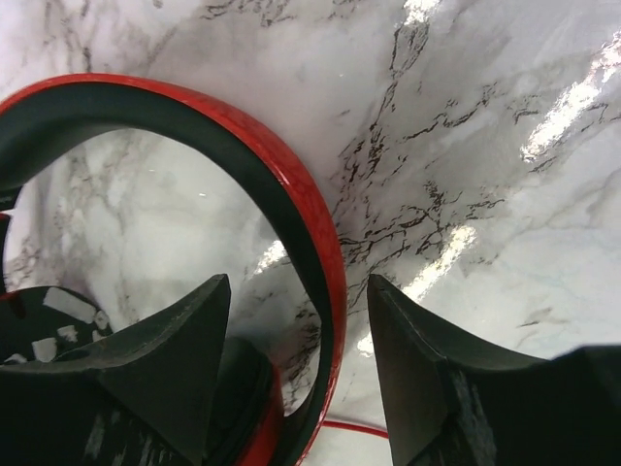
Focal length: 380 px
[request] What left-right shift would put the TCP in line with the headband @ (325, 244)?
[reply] right: 0.01 meters
